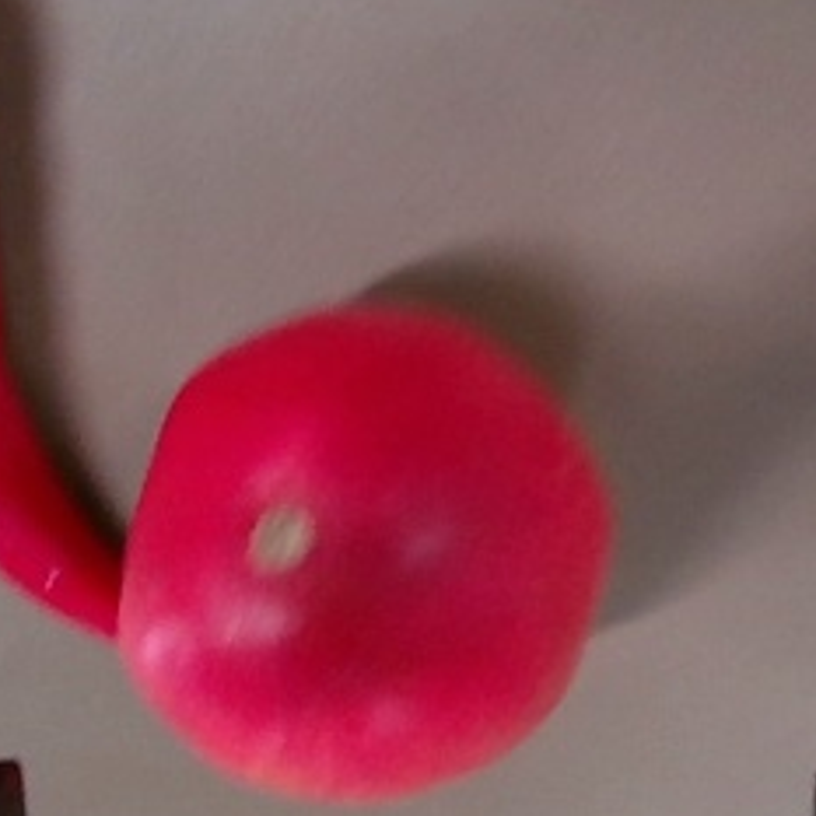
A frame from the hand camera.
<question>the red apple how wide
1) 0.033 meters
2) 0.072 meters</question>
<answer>2) 0.072 meters</answer>
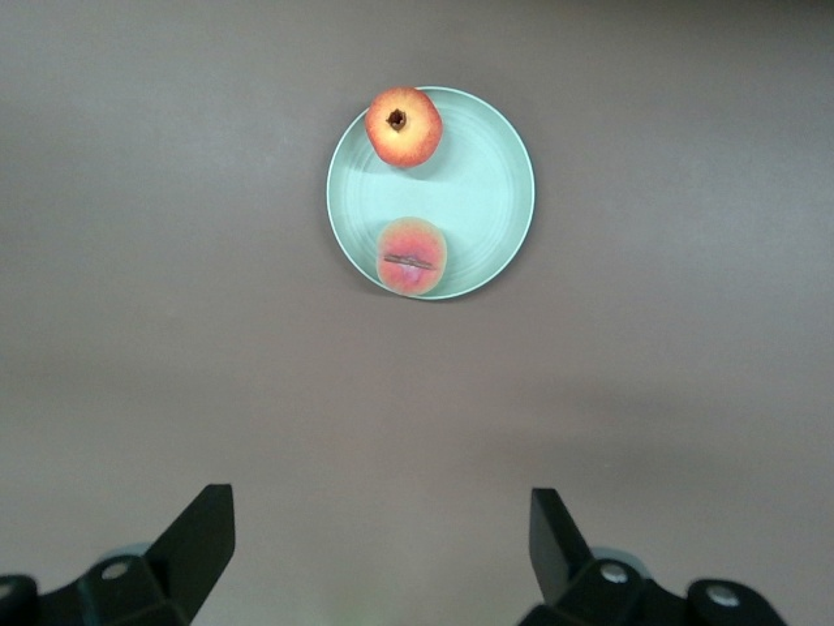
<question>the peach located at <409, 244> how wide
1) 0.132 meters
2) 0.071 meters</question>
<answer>2) 0.071 meters</answer>
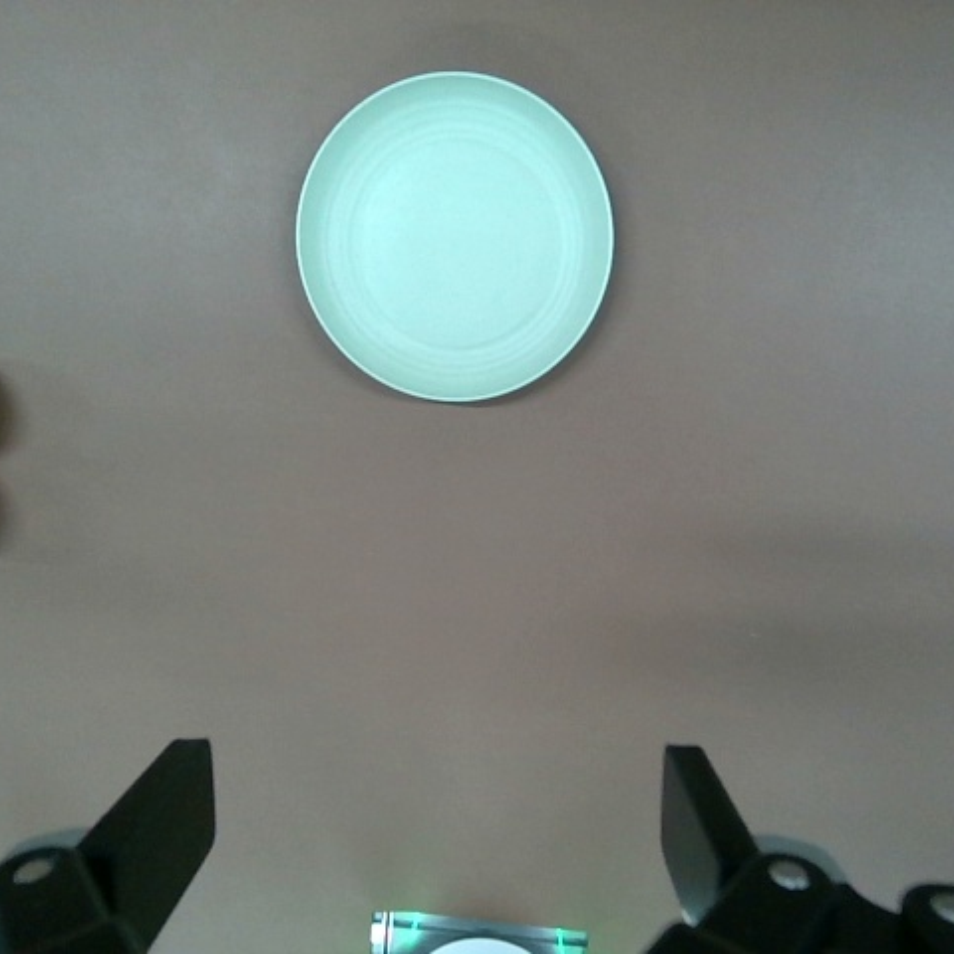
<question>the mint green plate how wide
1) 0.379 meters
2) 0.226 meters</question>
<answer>2) 0.226 meters</answer>
